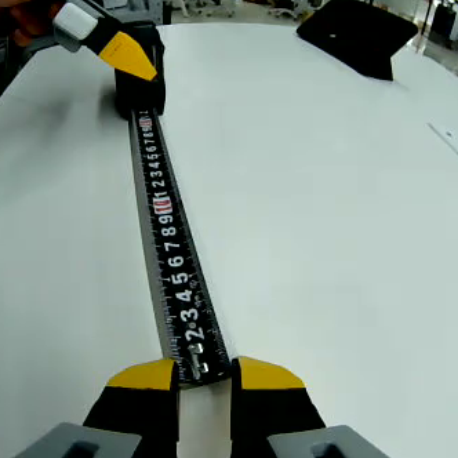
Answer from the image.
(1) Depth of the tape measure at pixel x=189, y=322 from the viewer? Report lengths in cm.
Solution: 12.2cm.
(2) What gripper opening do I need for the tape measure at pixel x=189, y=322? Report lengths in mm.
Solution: 27mm.
